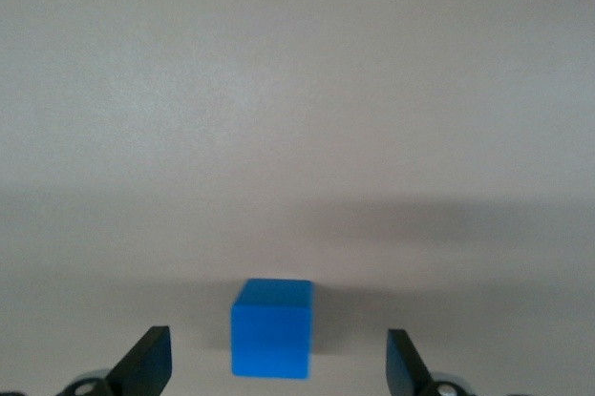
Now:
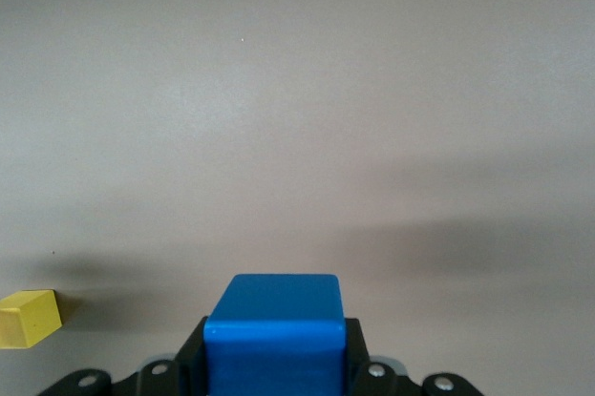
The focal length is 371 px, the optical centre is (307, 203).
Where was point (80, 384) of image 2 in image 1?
on the gripper
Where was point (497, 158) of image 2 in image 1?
[485, 127]
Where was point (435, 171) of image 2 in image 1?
[399, 132]
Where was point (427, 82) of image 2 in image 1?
[404, 2]
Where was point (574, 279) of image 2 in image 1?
[564, 308]
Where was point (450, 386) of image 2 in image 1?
on the gripper
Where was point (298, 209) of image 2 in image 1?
[199, 163]
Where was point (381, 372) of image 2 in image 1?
on the gripper
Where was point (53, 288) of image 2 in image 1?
out of view
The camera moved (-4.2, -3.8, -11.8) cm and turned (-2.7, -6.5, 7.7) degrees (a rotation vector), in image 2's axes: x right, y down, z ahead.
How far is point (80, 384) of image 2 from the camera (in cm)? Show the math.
Same point in image 1: it moves with the camera, so can't triangulate
Estimated depth ≈ 10.3 cm
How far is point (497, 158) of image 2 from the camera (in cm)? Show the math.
Same point in image 1: (485, 127)
Lens distortion: small
Without the rotation = (485, 127) rotated by (2.7, 6.5, -7.7) degrees = (528, 75)
Shift in y = 75 − 158 = -83 px
Pixels from centre = 75 − 203 = -128 px
Depth = (focal length × move down − pixels from centre × move ahead) / shift = (371 × (-3.8) − (-128) × (-11.8)) / (-83) = (-1409.8 − 1510.4) / (-83) = -2920.2 / (-83) = 35.2 cm
